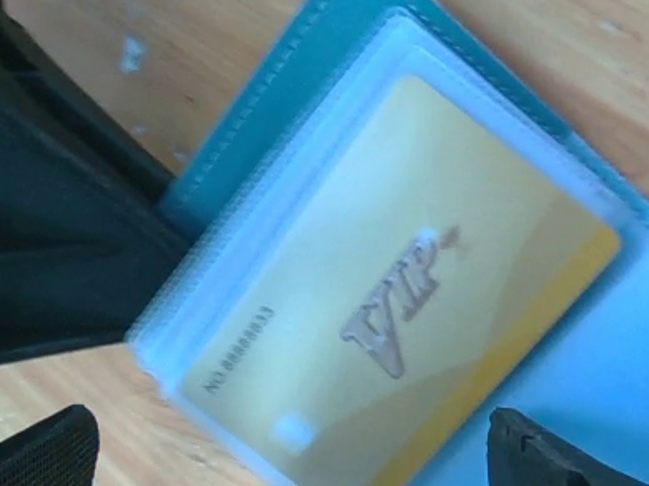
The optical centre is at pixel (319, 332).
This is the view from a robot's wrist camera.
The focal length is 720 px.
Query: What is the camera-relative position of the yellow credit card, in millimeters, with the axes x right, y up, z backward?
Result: [24, 16, -144]
